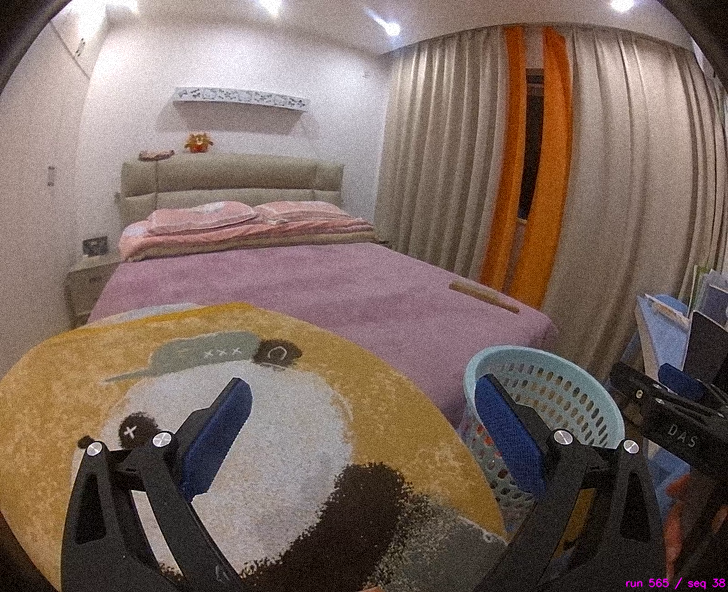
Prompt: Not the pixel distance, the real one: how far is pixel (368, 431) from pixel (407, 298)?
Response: approx. 34.0 in

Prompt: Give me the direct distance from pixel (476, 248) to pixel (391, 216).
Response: approx. 38.8 in

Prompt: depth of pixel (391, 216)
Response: approx. 102.2 in

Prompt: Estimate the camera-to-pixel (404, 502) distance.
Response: approx. 6.2 in

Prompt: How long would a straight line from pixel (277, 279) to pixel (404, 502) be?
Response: approx. 40.0 in

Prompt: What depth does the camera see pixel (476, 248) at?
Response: approx. 74.8 in

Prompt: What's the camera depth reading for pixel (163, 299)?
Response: approx. 30.4 in

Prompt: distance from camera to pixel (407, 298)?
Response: approx. 41.7 in

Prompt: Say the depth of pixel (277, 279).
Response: approx. 42.3 in

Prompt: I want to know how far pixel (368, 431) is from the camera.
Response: approx. 8.6 in

